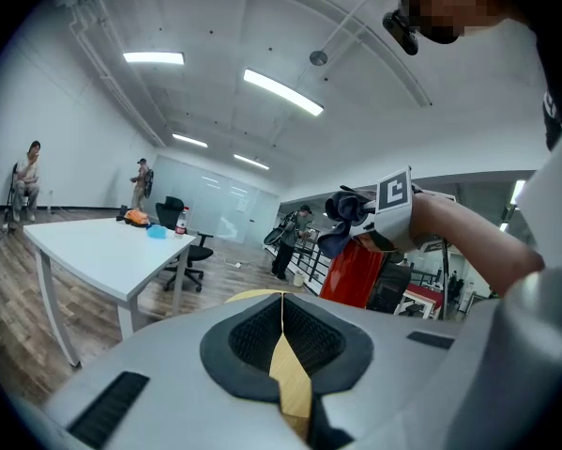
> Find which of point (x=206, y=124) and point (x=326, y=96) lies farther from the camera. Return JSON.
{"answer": "point (x=206, y=124)"}
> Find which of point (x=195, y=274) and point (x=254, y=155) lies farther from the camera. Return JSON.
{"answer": "point (x=254, y=155)"}
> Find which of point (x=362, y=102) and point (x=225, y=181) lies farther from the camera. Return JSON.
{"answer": "point (x=225, y=181)"}
